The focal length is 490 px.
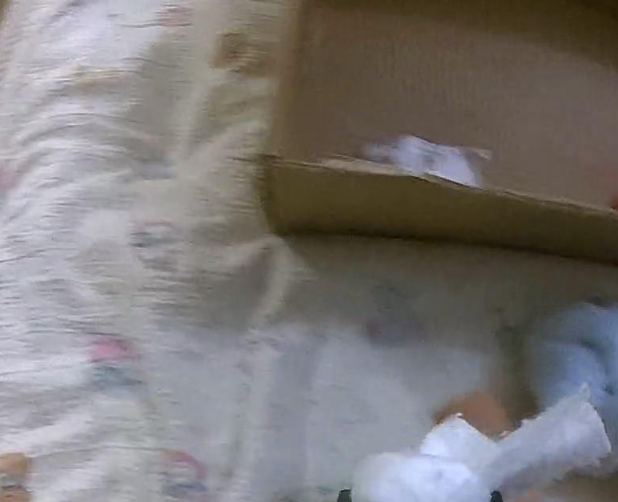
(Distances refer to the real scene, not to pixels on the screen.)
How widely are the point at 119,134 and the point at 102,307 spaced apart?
0.099m

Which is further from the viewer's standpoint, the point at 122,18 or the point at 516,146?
the point at 122,18

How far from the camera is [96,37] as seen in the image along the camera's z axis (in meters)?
0.259

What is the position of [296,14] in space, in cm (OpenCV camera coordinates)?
(-0.7, -7.3, 13.9)

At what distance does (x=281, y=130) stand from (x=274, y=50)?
15.8 centimetres

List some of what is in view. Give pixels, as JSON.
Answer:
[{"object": "box", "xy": [505, 223]}]

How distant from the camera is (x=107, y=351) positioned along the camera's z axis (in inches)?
7.29

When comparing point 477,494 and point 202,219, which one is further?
point 202,219

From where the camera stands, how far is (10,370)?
176 millimetres

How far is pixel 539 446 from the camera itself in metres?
0.099

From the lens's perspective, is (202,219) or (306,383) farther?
(202,219)

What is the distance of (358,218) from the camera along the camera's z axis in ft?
0.592

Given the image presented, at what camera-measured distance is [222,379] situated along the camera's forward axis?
178 mm

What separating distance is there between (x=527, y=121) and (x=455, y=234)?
0.097 metres

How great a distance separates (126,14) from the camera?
273mm

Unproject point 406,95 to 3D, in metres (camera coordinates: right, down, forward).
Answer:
(0.045, -0.080, 0.240)

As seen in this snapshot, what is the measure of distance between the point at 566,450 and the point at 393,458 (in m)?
0.043

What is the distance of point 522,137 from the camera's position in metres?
0.237
